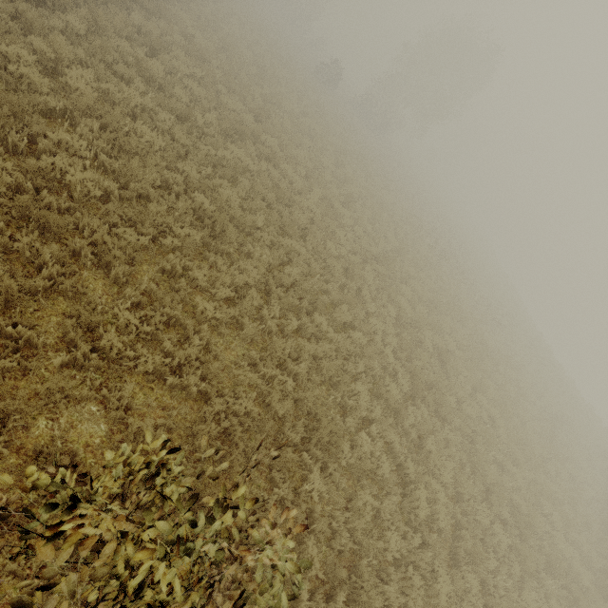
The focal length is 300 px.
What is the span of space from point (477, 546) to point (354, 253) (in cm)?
977

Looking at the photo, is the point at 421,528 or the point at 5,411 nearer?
the point at 5,411

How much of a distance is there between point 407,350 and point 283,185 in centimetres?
723

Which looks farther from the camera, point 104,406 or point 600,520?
point 600,520

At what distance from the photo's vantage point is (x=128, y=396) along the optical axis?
4176mm

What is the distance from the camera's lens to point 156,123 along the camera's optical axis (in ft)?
27.4

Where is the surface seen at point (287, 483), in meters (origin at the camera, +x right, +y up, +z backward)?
(-0.27, -2.94, -4.99)

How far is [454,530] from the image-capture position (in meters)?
7.38

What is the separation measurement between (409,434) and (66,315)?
26.1ft

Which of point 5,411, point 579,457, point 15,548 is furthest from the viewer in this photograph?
point 579,457

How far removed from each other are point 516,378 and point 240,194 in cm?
1717

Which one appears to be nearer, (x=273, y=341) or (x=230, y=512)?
(x=230, y=512)

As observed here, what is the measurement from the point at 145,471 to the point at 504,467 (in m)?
12.2

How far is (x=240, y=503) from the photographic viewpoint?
2.12 metres

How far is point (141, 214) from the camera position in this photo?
5.92 metres

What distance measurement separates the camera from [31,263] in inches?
181

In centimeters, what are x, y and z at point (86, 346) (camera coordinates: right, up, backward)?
(-288, -56, -404)

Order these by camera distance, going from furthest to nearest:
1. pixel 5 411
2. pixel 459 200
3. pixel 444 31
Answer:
1. pixel 459 200
2. pixel 444 31
3. pixel 5 411

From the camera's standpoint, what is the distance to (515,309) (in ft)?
106

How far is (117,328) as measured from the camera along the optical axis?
4871 mm

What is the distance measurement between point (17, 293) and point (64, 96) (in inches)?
231
